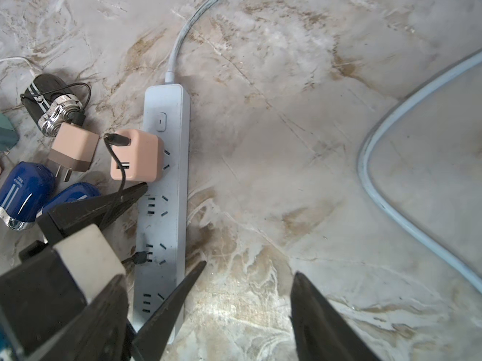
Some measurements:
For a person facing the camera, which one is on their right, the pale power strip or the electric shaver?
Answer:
the electric shaver
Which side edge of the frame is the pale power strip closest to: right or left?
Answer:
left
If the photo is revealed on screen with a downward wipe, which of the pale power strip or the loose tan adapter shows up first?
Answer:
the loose tan adapter
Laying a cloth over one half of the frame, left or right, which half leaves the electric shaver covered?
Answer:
left
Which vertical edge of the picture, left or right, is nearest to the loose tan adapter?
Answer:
left
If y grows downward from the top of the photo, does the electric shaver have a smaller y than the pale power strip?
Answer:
yes
